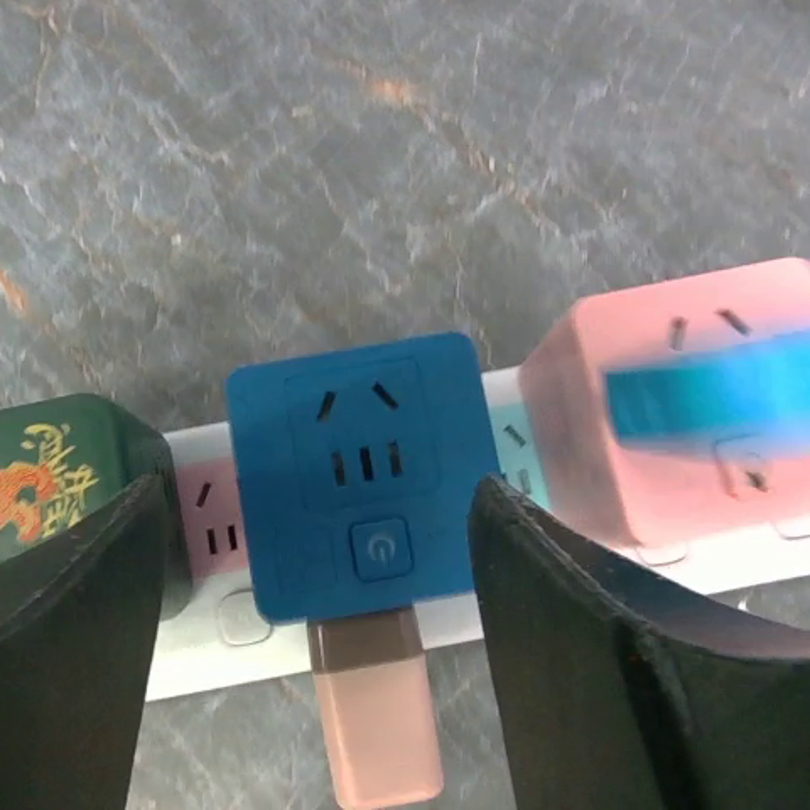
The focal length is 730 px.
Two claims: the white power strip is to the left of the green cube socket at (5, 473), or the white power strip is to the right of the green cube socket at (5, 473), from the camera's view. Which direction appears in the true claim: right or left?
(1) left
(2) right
(2)
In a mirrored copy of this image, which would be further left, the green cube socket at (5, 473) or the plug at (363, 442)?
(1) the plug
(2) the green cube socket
(1)
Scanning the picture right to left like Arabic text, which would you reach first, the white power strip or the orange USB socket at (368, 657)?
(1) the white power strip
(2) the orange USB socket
(2)
